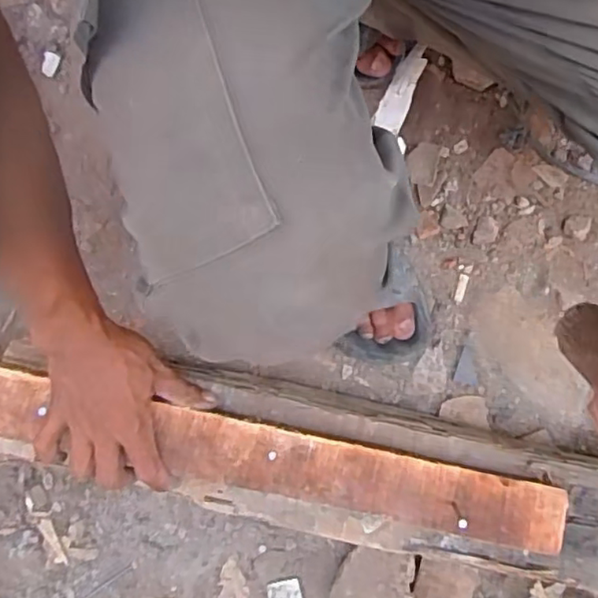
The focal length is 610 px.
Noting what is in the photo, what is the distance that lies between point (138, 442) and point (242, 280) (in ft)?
1.218

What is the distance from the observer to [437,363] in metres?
0.682

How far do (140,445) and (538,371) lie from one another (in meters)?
0.418

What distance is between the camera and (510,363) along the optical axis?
0.673m

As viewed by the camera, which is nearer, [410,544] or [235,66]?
[235,66]

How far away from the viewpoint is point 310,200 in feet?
0.689

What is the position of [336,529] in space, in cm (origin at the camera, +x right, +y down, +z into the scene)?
(3.8, 20.8, 58.8)

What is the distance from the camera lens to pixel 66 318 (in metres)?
0.476

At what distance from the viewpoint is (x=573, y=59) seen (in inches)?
18.16

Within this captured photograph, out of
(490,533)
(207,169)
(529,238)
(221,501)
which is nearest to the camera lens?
(207,169)

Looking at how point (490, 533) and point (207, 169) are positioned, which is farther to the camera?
point (490, 533)

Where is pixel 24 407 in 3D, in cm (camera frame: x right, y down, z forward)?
(-23.5, 9.0, 58.4)

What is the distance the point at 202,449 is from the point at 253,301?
14.56 inches

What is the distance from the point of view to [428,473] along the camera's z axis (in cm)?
54.8

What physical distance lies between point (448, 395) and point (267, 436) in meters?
0.220

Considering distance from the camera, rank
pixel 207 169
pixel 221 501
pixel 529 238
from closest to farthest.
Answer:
1. pixel 207 169
2. pixel 221 501
3. pixel 529 238

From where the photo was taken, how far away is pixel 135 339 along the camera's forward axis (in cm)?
54.4

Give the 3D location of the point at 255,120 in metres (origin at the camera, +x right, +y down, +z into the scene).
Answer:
(-0.015, -0.064, 0.216)

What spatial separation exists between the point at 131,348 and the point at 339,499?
0.717 ft

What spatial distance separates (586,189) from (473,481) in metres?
0.366

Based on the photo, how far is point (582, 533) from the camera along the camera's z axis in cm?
56.2

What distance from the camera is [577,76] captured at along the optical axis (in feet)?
1.537

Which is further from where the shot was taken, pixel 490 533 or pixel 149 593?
pixel 149 593
